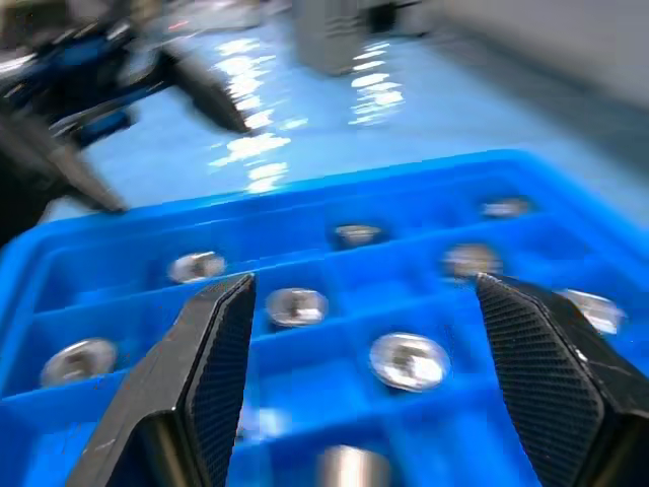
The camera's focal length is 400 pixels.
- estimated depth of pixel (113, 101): 20.5 centimeters
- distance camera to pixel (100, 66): 18.9 centimeters
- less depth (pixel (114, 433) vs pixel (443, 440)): pixel (114, 433)
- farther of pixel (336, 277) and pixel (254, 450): pixel (336, 277)
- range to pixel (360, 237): 26.1 centimeters
